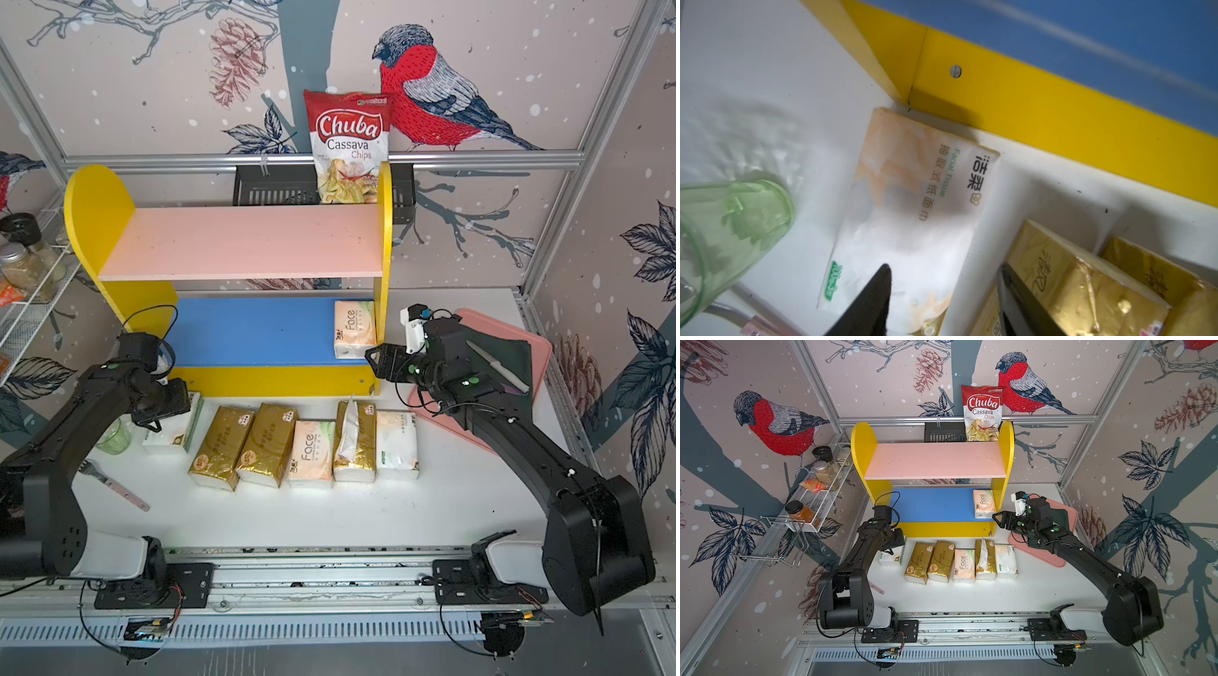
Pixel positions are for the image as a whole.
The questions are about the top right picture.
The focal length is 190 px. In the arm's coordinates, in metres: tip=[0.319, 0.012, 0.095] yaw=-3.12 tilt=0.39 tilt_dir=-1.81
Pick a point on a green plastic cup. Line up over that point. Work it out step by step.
Green plastic cup: pixel (724, 232)
Going straight down, the gripper lands at: (941, 242)
Offset right in the picture ≈ -0.123 m
Offset up in the picture ≈ 0.014 m
Picture right, in the arm's axes = (cos(yaw), sin(yaw)) = (cos(-3.12), sin(-3.12)) = (-1.000, -0.022)
Picture up, in the arm's axes = (-sin(yaw), cos(yaw)) = (0.022, -1.000)
Move = offset right × picture right + offset up × picture up = -0.123 × (-1.000, -0.022) + 0.014 × (0.022, -1.000) = (0.123, -0.011) m
Goal = tip + move = (0.319, 0.012) + (0.123, -0.011) = (0.442, 0.001) m
Distance to move = √(0.123² + (-0.011)²) = 0.123 m
Lined up to begin with (within 0.02 m)? 0.123 ≥ 0.02, so no
